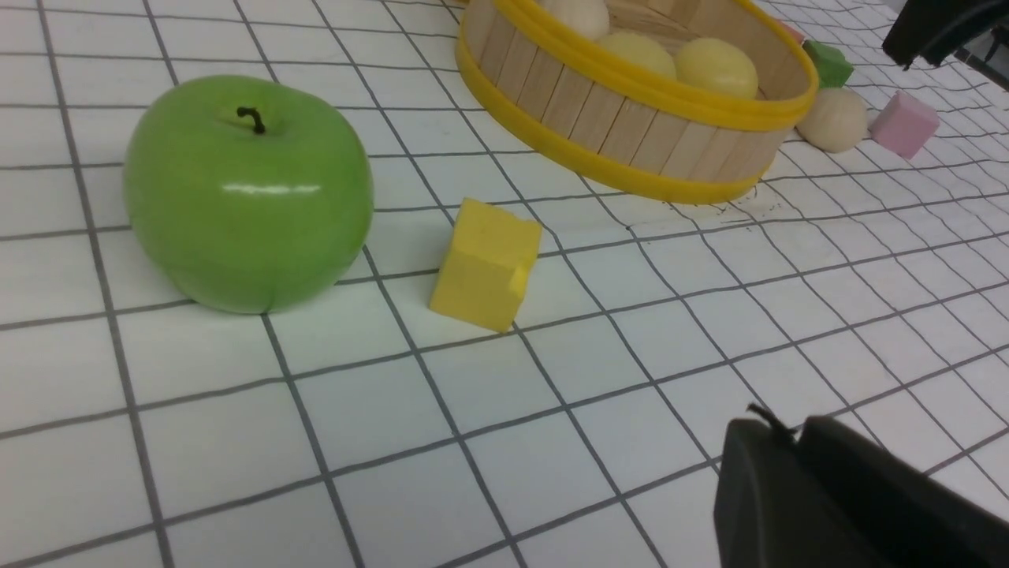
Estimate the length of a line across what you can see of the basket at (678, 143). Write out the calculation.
Real size ≈ 18.8 cm
Edge pixels: (479, 101), (812, 101)
Size in pixels = 812 - 479 = 333 px
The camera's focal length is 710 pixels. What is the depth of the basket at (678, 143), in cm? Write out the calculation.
Depth = focal length * real size / size in pixels = 710 * 18.8 / 333 = 40.1 cm
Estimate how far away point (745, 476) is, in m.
0.104
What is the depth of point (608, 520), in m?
0.244
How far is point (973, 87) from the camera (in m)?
0.764
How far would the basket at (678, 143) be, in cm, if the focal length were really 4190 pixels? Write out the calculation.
Depth = focal length * real size / size in pixels = 4190 * 18.8 / 333 = 236.6 cm
